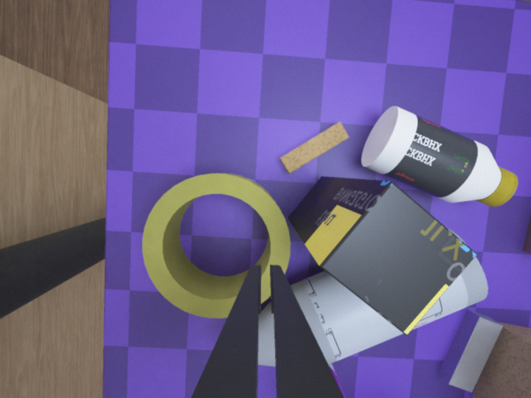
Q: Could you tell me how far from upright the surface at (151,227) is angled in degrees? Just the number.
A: 90
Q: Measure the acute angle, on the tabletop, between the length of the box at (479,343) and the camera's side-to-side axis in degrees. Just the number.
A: 69
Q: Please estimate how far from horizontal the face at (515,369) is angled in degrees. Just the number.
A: 90
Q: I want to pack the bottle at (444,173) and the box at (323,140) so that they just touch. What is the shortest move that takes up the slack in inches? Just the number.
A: 0.6
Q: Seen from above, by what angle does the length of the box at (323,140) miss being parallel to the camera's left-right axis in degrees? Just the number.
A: 31
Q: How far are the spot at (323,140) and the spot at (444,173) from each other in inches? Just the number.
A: 3.6
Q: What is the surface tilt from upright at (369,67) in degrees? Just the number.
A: 90
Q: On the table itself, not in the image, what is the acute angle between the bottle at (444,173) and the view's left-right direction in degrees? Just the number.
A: 22
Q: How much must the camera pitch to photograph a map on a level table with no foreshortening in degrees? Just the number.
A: 5
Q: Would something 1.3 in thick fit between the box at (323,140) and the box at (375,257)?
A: No
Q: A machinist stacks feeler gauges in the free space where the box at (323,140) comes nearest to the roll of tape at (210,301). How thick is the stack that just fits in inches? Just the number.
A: 0.9
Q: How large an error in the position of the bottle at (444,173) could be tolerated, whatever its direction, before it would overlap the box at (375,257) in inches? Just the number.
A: 0.9
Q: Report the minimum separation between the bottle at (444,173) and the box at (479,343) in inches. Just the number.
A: 3.8
